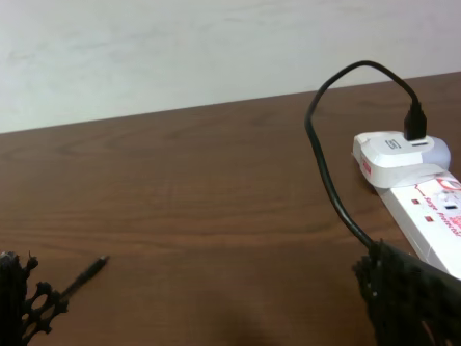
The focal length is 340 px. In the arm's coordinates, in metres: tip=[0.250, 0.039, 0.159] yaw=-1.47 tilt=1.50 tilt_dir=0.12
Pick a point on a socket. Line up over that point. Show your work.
Socket: pixel (442, 211)
Going straight down, the gripper lands: below the image
Offset right in the image ≈ 0.185 m
Offset up in the image ≈ 0.150 m
Image right, in the arm's axes = (cos(yaw), sin(yaw)) = (cos(-1.47), sin(-1.47)) = (0.101, -0.995)
Image up, in the arm's axes = (-sin(yaw), cos(yaw)) = (0.995, 0.101)
Move = offset right × image right + offset up × image up = 0.185 × (0.101, -0.995) + 0.150 × (0.995, 0.101) = (0.168, -0.169) m
Goal = tip + move = (0.250, 0.039) + (0.168, -0.169) = (0.418, -0.130) m
Length of the move = √(0.168² + (-0.169)²) = 0.238 m
Lined up already (within 0.02 m)? 0.238 ≥ 0.02, so no
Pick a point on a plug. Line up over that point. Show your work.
Plug: pixel (91, 269)
Going straight down, the gripper lands: below the image
Offset right in the image ≈ -0.123 m
Offset up in the image ≈ 0.164 m
Image right, in the arm's axes = (cos(yaw), sin(yaw)) = (cos(-1.47), sin(-1.47)) = (0.101, -0.995)
Image up, in the arm's axes = (-sin(yaw), cos(yaw)) = (0.995, 0.101)
Move = offset right × image right + offset up × image up = -0.123 × (0.101, -0.995) + 0.164 × (0.995, 0.101) = (0.151, 0.139) m
Goal = tip + move = (0.250, 0.039) + (0.151, 0.139) = (0.401, 0.178) m
Length of the move = √(0.151² + 0.139²) = 0.205 m
Lined up already (within 0.02 m)? 0.205 ≥ 0.02, so no
